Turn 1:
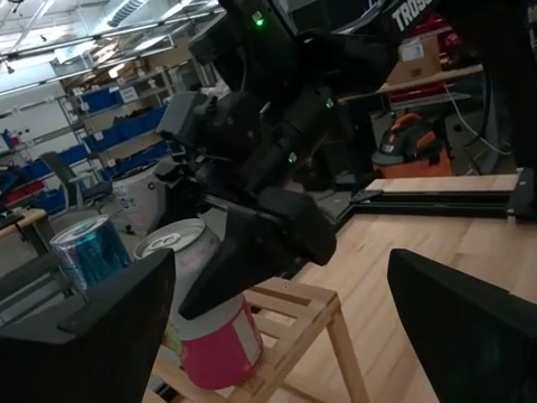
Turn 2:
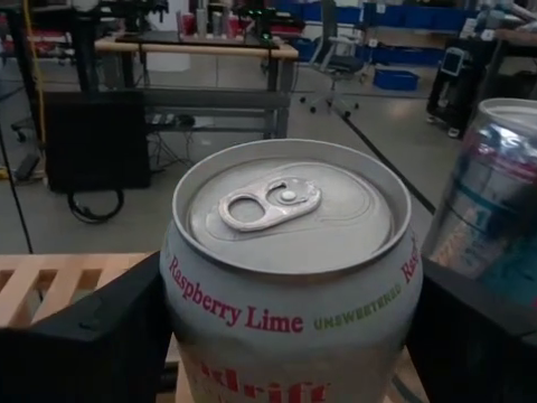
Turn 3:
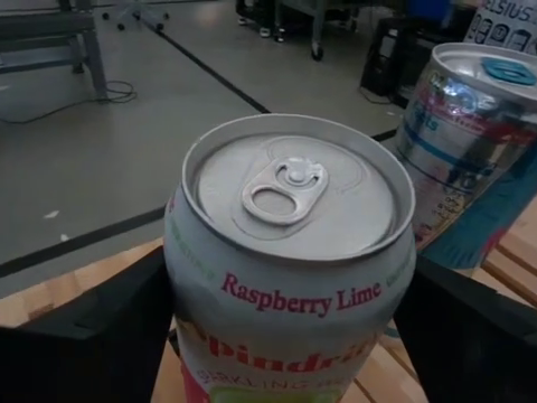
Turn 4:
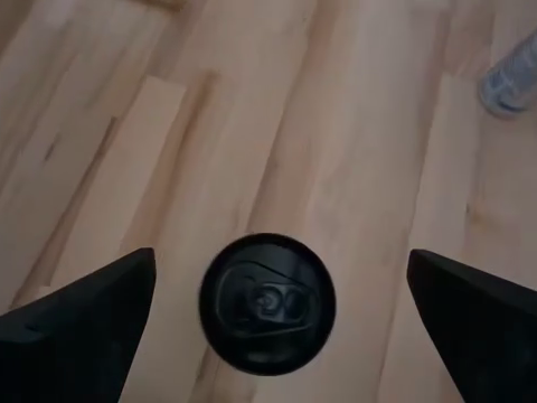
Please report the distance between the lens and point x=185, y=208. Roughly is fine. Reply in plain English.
Looks like 0.31 meters.

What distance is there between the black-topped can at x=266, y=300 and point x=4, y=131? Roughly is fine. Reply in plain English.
roughly 0.30 meters

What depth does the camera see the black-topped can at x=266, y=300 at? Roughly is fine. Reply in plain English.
Around 0.14 meters.

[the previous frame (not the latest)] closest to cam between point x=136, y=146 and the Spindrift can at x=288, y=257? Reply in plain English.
The Spindrift can at x=288, y=257 is closest.

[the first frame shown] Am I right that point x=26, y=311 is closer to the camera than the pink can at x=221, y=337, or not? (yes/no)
no

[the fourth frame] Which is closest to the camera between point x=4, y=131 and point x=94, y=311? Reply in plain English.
Point x=94, y=311 is in front.

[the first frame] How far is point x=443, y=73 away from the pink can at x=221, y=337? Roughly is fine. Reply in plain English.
Around 2.85 meters.

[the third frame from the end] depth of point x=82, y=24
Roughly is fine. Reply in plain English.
It's about 2.46 meters away.

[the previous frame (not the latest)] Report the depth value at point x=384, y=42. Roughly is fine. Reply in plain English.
2.91 meters.

